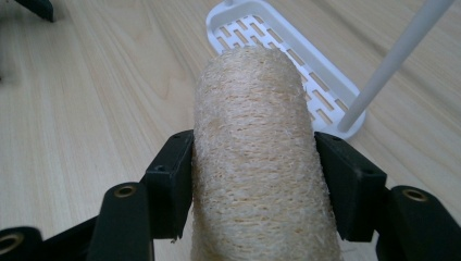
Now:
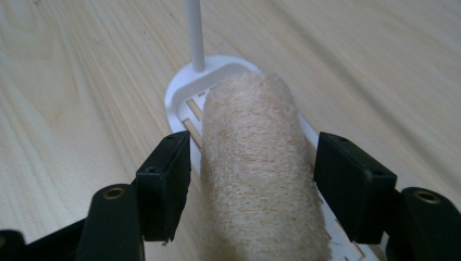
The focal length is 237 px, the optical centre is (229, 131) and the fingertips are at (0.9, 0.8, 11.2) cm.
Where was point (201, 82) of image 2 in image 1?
[230, 13]
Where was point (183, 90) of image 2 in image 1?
[217, 17]
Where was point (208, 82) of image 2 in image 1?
[234, 14]
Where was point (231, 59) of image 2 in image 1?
out of view
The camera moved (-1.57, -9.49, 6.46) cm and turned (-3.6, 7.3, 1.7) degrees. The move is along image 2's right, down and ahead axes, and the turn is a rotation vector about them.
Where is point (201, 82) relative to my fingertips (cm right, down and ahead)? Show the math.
In image 1: (230, 13)
Lens distortion: small
Without the rotation = (230, 13) rotated by (3.6, -7.3, -1.7) degrees = (195, -7)
Parallax in y = -7 − 82 = -89 px
Pixels from centre = -7 − 131 = -138 px
Depth = (focal length × move down − pixels from centre × move ahead) / parallax = (237 × (-9.49) − (-138) × 6.46) / (-89) = (-2249.13 − (-891.48)) / (-89) = -1357.65 / (-89) = 15.3 cm
Right of the camera = (x − centre x) × depth / focal length = (201 − 229) × 15.3 / 237 = -1.8 cm
Down from the camera = (y − centre y) × depth / focal length = (82 − 131) × 15.3 / 237 = -3.2 cm
From the fingertips = (right, down, depth) − fingertips = (-1.8, -3.2, 15.3) − (0.9, 0.8, 11.2) = (-2.7, -4.0, 4.1) cm
Between the fingers? no
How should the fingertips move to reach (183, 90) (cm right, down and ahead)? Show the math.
In image 1: (217, 17)
Lens distortion: small
Without the rotation = (217, 17) rotated by (3.6, -7.3, -1.7) degrees = (182, -3)
Parallax in y = -3 − 90 = -93 px
Pixels from centre = -3 − 131 = -134 px
Depth = (focal length × move down − pixels from centre × move ahead) / parallax = (237 × (-9.49) − (-134) × 6.46) / (-93) = (-2249.13 − (-865.64)) / (-93) = -1383.49 / (-93) = 14.9 cm
Right of the camera = (x − centre x) × depth / focal length = (183 − 229) × 14.9 / 237 = -2.9 cm
Down from the camera = (y − centre y) × depth / focal length = (90 − 131) × 14.9 / 237 = -2.6 cm
From the fingertips = (right, down, depth) − fingertips = (-2.9, -2.6, 14.9) − (0.9, 0.8, 11.2) = (-3.8, -3.4, 3.7) cm
Between the fingers? no
